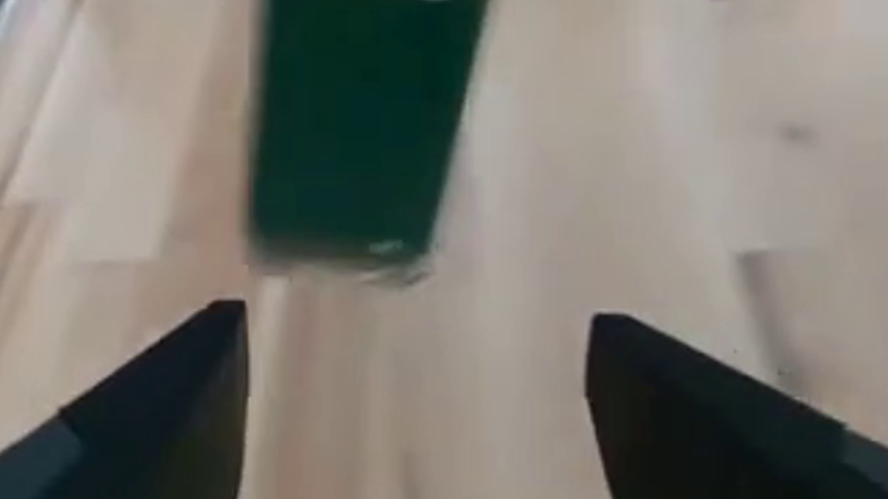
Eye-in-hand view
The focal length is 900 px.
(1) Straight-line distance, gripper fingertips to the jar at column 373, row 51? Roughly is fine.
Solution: I'd put it at 0.07 metres.
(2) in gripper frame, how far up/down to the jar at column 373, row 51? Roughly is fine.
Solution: Move the gripper 0.02 metres up.
